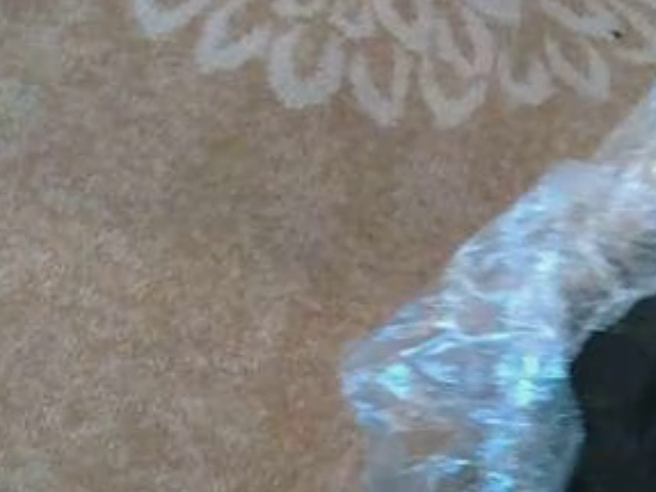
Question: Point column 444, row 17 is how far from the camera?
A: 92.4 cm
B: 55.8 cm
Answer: B

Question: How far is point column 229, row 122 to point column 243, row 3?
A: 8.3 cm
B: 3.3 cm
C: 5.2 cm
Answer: A

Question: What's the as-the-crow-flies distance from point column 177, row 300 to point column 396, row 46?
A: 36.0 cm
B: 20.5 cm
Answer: B

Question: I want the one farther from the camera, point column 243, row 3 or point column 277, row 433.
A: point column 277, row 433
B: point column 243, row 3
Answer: B

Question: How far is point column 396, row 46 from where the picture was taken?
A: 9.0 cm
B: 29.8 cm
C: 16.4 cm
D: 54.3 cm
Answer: D

